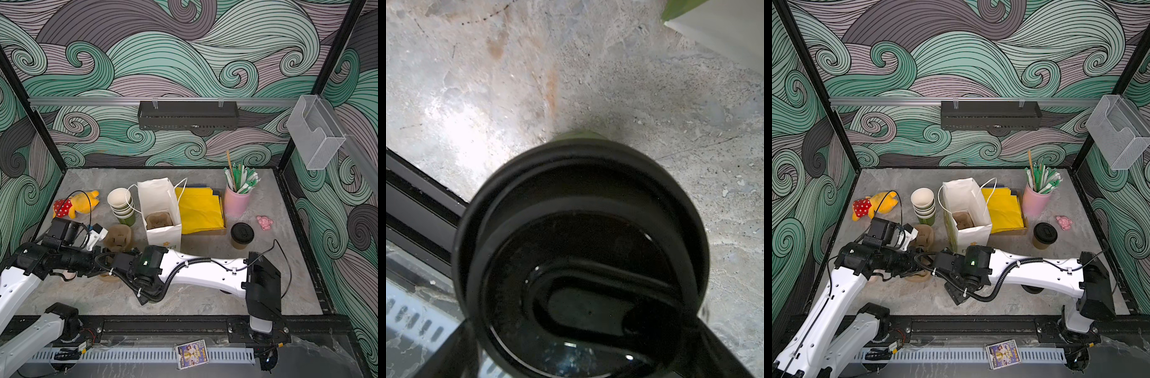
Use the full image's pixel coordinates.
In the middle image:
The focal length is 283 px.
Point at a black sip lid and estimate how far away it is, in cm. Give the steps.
Pixel: (580, 264)
Edge pixels: (457, 232), (702, 300)
Apparent size = sqrt((702 - 457)**2 + (300 - 232)**2) = 254 px
Real size ~ 7.8 cm
Distance = focal length * real size / apparent size = 283 * 7.8 / 254 = 8.7 cm
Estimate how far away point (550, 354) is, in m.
0.092
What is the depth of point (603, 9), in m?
0.173
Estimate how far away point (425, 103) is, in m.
0.187
